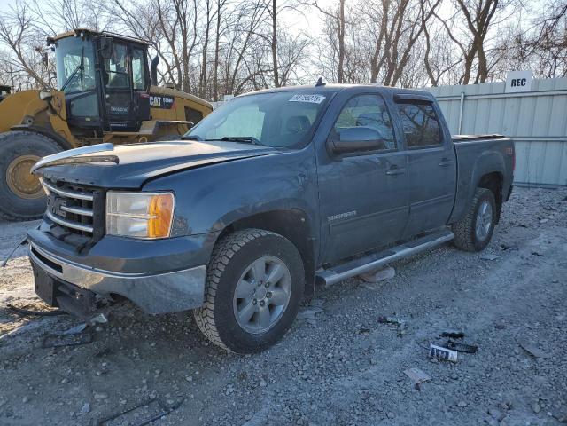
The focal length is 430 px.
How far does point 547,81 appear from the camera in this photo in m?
10.3

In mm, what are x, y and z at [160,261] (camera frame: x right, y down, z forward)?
(-725, 285, 2543)

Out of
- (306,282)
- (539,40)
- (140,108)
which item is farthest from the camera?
(539,40)

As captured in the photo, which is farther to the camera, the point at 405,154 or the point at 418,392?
the point at 405,154

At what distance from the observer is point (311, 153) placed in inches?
133

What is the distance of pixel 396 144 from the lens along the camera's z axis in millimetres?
4172

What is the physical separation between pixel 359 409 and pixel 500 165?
4.51m

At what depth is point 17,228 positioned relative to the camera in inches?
277

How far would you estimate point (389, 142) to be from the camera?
4.12 meters

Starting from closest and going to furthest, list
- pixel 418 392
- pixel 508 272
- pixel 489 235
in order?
pixel 418 392 → pixel 508 272 → pixel 489 235

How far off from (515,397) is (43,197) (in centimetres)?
779

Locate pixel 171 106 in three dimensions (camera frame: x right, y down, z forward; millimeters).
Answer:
(-2740, -2588, 10523)

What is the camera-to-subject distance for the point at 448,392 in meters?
2.76

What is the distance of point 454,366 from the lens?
9.97ft

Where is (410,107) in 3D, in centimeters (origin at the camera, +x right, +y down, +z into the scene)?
(135, -111, 455)

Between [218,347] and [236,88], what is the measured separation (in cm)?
2342

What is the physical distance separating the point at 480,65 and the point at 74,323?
2322 centimetres

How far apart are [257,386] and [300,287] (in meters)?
0.84

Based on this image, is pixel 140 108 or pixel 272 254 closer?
pixel 272 254

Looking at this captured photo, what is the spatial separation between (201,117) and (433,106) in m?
7.61

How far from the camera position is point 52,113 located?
826 cm

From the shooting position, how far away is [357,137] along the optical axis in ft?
11.6
